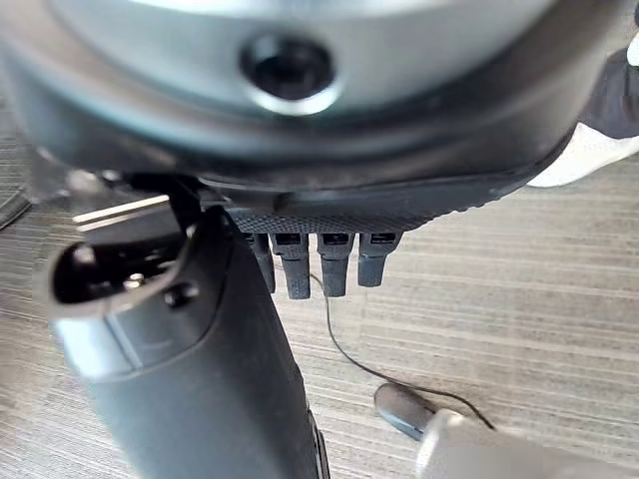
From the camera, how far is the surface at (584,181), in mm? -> Depth: 642 mm.
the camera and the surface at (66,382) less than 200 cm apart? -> yes
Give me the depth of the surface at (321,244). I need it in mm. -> I'd estimate 132 mm.
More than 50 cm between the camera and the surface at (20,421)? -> yes
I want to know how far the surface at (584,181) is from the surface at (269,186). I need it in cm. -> ~83.4 cm
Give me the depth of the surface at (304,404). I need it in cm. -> 8.8 cm.
